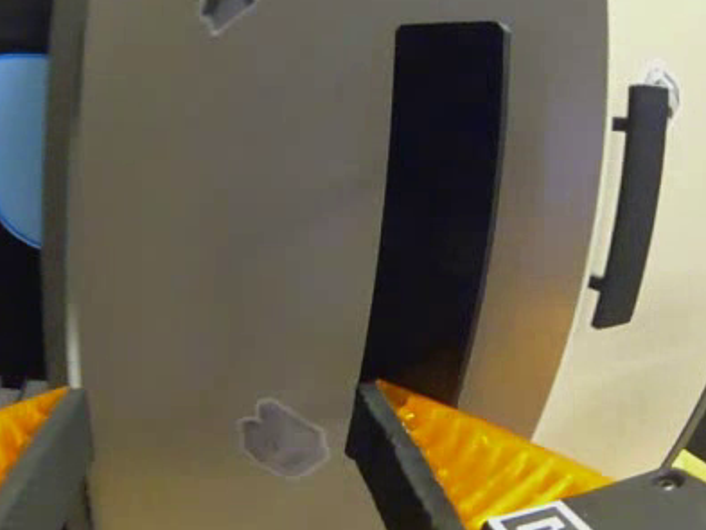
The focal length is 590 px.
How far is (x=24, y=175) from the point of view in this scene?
70.1 centimetres

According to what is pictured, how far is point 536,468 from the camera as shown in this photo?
4.58 inches

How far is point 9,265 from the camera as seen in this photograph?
0.73m

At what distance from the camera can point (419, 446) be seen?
129 mm

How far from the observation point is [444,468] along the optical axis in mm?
119

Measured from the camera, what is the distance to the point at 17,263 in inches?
28.96

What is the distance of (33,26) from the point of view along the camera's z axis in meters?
0.63

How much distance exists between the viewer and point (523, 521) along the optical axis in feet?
0.29
